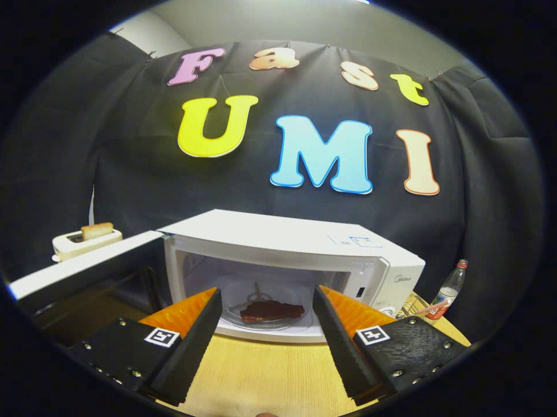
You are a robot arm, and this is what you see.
Give me the range from the camera to point (421, 182). Answer in a sentence.
=> Point (421, 182) is at a depth of 54.3 centimeters.
Give the pixel coordinates of any food.
=> (272, 310)
At which pixel can you see a white microwave, and how far away, in centimeters?
=> (299, 243), 25.5 centimeters
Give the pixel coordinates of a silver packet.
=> I can't see the silver packet here.
